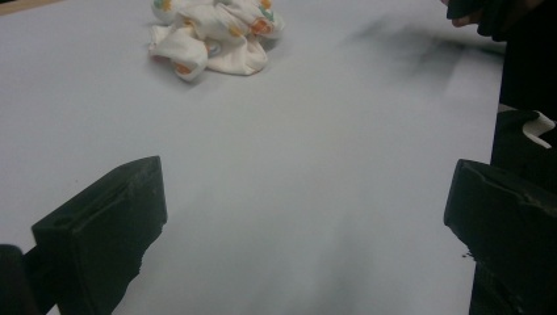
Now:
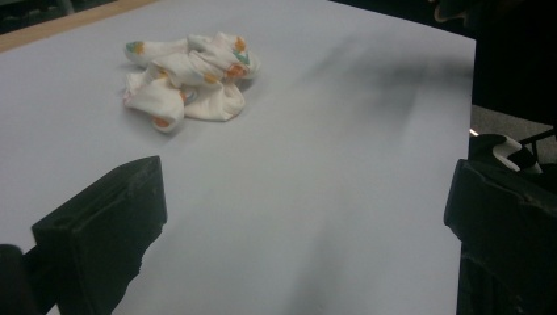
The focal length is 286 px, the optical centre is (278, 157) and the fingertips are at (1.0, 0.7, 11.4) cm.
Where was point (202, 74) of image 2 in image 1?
[227, 25]
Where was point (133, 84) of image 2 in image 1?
[159, 36]
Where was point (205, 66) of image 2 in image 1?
[230, 18]
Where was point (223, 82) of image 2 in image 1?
[247, 37]
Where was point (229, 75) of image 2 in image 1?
[253, 31]
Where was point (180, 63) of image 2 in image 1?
[206, 13]
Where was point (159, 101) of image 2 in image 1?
[183, 47]
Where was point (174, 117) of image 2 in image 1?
[197, 62]
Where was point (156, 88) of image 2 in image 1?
[181, 35]
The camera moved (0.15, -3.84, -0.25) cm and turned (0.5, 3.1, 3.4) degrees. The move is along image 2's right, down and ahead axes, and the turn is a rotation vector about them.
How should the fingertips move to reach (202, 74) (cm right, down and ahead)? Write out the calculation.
Same point in image 1: (227, 25)
Lens distortion: small
With the camera's turn undone = (227, 25) rotated by (-0.5, -3.1, -3.4) degrees = (203, 30)
Parallax in y = 30 - 74 = -44 px
Pixels from centre = 30 - 157 = -127 px
Depth = (focal length * move down - pixels from centre * move ahead) / parallax = (286 * (-3.84) - (-127) * (-0.25)) / (-44) = (-1098.24 - 31.75) / (-44) = -1129.99 / (-44) = 25.7 cm
Right of the camera = (x - centre x) * depth / focal length = (202 - 278) * 25.7 / 286 = -6.8 cm
Down from the camera = (y - centre y) * depth / focal length = (74 - 157) * 25.7 / 286 = -7.5 cm
From the fingertips = (right, down, depth) - fingertips = (-6.8, -7.5, 25.7) - (1.0, 0.7, 11.4) = (-7.8, -8.2, 14.3) cm
Between the fingers? no
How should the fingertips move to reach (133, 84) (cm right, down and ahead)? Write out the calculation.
Same point in image 1: (159, 36)
Lens distortion: small
With the camera's turn undone = (159, 36) rotated by (-0.5, -3.1, -3.4) degrees = (134, 44)
Parallax in y = 44 - 84 = -40 px
Pixels from centre = 44 - 157 = -113 px
Depth = (focal length * move down - pixels from centre * move ahead) / parallax = (286 * (-3.84) - (-113) * (-0.25)) / (-40) = (-1098.24 - 28.25) / (-40) = -1126.49 / (-40) = 28.2 cm
Right of the camera ≈ -14.5 cm
Down from the camera ≈ -7.3 cm
From the fingertips = (right, down, depth) - fingertips = (-14.5, -7.3, 28.2) - (1.0, 0.7, 11.4) = (-15.5, -8.0, 16.8) cm
Between the fingers? no
